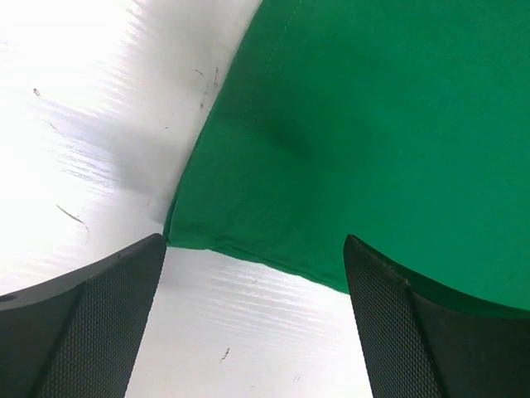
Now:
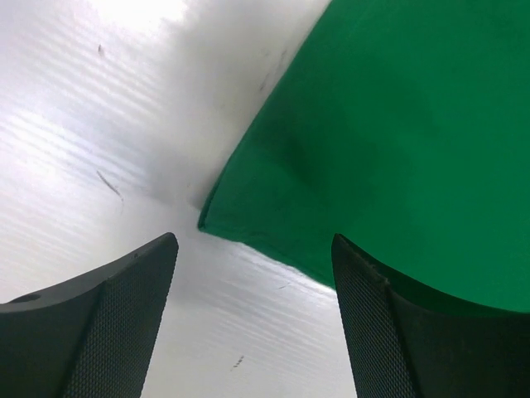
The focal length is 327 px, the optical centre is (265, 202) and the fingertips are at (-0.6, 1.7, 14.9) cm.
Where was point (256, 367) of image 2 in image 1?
[241, 355]
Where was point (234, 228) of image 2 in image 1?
[199, 237]
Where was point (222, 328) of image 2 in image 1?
[202, 326]
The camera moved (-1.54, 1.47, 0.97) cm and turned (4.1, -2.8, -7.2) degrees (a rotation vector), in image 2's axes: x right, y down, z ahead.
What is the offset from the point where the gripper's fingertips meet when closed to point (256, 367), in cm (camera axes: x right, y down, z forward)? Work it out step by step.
Same point in image 1: (241, 355)
Lens distortion: small
Corrected for the turn = (241, 355) rotated by (-4.1, 2.8, 7.2) degrees = (235, 380)
Parallax in x = 235 − 256 = -21 px
Pixels from centre = 235 − 265 = -30 px
Depth = (focal length × move right − pixels from centre × move ahead) ÷ parallax = (327 × (-1.54) − (-30) × 0.97) ÷ (-21) = (-503.58 − (-29.1)) ÷ (-21) = -474.48 ÷ (-21) = 22.6 cm
Right of the camera ≈ -0.6 cm
Down from the camera ≈ 11.6 cm
From the fingertips = (right, down, depth) − fingertips = (-0.6, 11.6, 22.6) − (-0.6, 1.7, 14.9) = (0.0, 9.9, 7.7) cm
Between the fingers? no
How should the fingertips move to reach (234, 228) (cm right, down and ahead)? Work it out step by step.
Same point in image 1: (199, 237)
Lens distortion: small
Corrected for the turn = (199, 237) rotated by (-4.1, 2.8, 7.2) degrees = (210, 253)
Parallax in y = 253 − 228 = 25 px
Pixels from centre = 253 − 202 = 51 px
Depth = (focal length × move down − pixels from centre × move ahead) ÷ parallax = (327 × 1.47 − 51 × 0.97) ÷ 25 = (480.69 − 49.47) ÷ 25 = 431.22 ÷ 25 = 17.2 cm
Right of the camera = (x − centre x) × depth ÷ focal length = (234 − 265) × 17.2 ÷ 327 = -1.6 cm
Down from the camera = (y − centre y) × depth ÷ focal length = (228 − 202) × 17.2 ÷ 327 = 1.4 cm
From the fingertips = (right, down, depth) − fingertips = (-1.6, 1.4, 17.2) − (-0.6, 1.7, 14.9) = (-1.0, -0.3, 2.3) cm
Between the fingers? no
